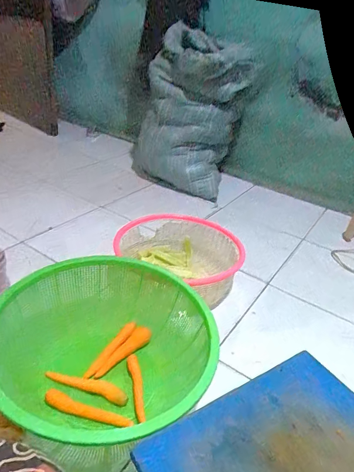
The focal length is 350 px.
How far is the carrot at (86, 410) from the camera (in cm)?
58.3
